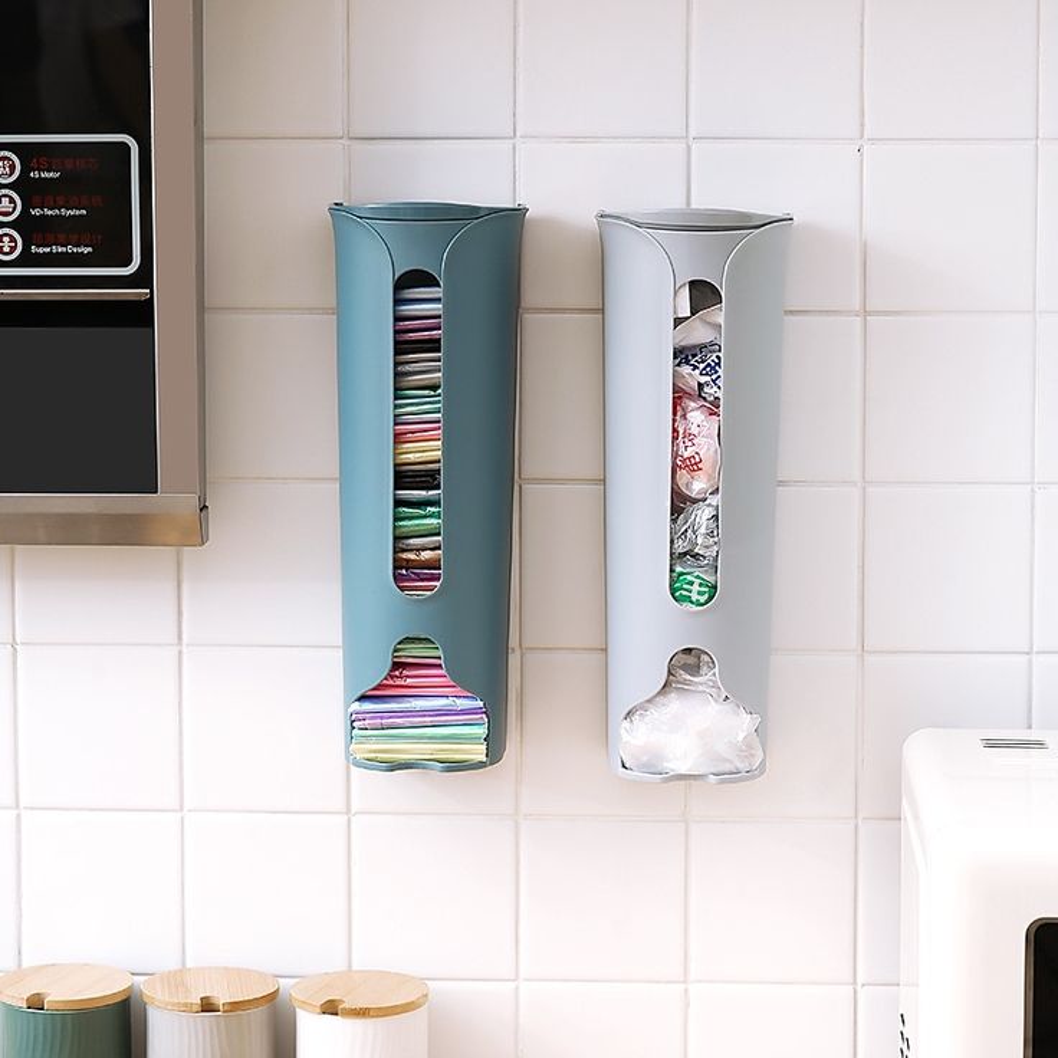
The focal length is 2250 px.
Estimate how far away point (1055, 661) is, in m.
1.406
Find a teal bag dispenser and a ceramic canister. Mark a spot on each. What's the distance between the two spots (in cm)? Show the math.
Teal bag dispenser: at (465, 457), depth ≈ 133.3 cm
Ceramic canister: at (361, 1015), depth ≈ 135.1 cm
Difference across the image ≈ 34.1 cm
Depth difference = 135.1 - 133.3 = 1.8 cm
Straight-line distance = √(difference across the image² + depth difference²) = √(34.1² + 1.8²) = 34.1 cm
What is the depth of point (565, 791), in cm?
142.5
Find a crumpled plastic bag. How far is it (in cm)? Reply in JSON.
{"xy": [692, 726], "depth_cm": 133.4}
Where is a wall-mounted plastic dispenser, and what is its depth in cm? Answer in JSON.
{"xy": [690, 486], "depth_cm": 132.5}
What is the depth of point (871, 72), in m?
1.389
